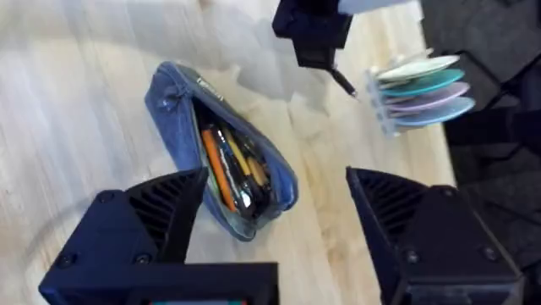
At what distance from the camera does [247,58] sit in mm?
445

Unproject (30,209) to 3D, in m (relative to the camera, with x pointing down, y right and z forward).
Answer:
(0.068, -0.268, 0.339)

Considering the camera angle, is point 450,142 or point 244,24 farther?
point 450,142

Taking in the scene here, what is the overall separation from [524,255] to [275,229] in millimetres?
2401

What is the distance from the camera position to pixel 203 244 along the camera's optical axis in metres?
0.410

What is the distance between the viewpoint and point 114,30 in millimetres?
378

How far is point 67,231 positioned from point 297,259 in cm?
30.1

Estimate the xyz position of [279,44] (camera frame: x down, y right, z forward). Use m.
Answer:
(-0.156, 0.008, 0.466)

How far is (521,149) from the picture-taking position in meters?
2.118

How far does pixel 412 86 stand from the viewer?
0.453 m

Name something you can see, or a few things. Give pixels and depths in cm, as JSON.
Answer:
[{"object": "bag", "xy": [173, 110], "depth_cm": 34.2}]

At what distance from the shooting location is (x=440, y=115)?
0.451 metres

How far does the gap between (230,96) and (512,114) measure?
1.286 m

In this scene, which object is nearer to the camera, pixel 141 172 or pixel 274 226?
pixel 141 172

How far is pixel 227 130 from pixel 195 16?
164 mm

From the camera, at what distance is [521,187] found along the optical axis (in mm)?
2103

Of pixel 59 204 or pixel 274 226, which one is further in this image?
pixel 274 226

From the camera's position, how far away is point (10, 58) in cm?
33.8
